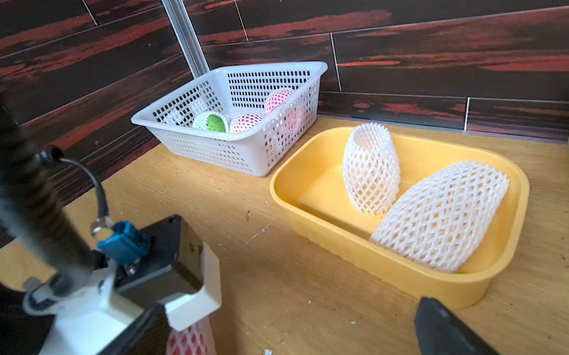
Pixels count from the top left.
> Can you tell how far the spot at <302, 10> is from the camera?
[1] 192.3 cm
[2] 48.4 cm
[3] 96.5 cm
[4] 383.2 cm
2
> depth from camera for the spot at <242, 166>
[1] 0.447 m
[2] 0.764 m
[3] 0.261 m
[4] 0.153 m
1
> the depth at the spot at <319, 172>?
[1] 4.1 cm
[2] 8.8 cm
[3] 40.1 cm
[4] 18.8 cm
3
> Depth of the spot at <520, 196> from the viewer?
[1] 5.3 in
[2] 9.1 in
2
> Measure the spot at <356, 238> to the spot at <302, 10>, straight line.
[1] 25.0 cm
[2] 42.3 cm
2
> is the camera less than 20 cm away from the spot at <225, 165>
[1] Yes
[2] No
2
